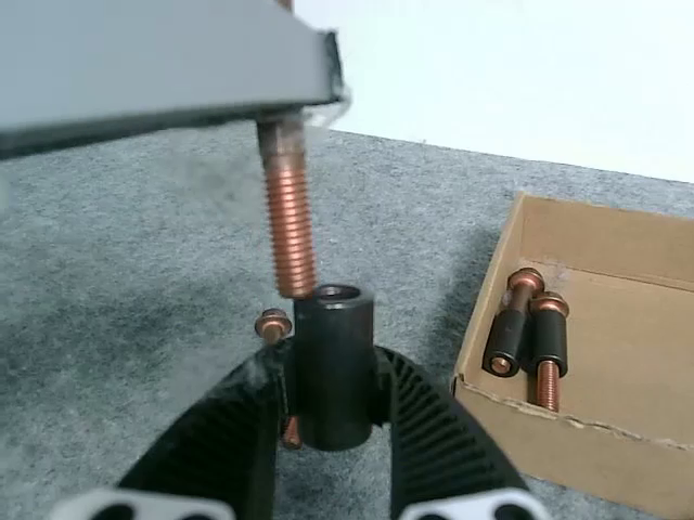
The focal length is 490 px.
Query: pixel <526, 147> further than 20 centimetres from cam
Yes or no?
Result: Yes
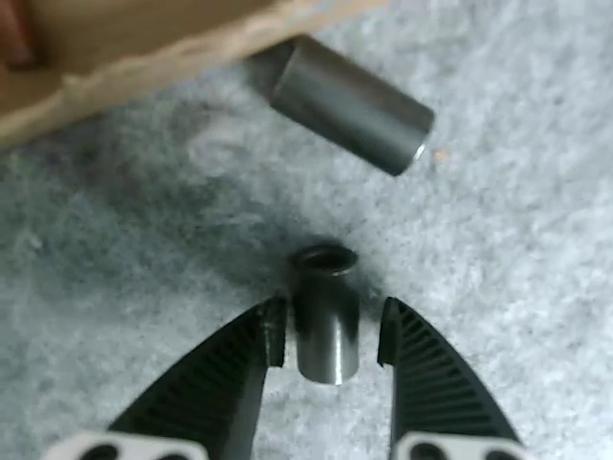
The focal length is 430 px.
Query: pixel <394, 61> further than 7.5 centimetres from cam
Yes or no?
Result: Yes
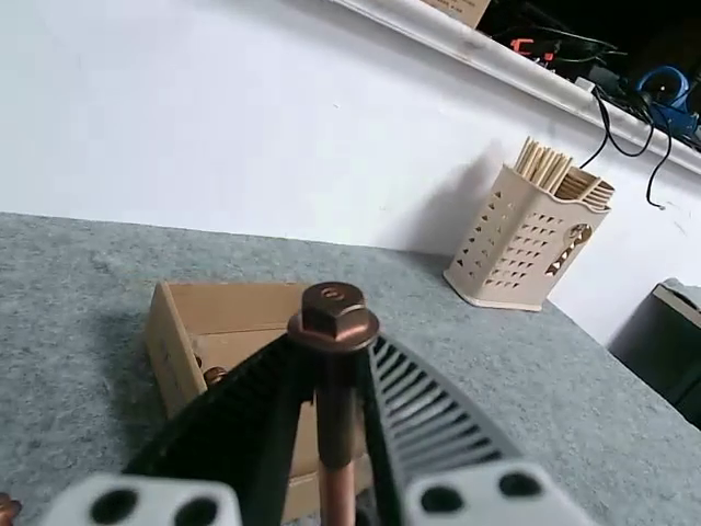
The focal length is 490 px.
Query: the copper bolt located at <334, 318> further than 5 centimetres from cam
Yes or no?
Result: Yes
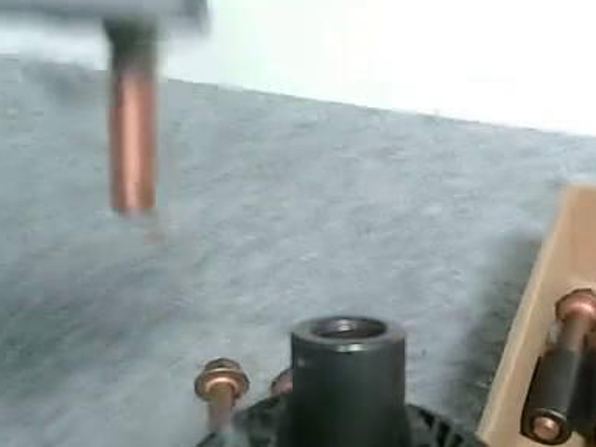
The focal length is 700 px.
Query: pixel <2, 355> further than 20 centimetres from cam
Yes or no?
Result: Yes
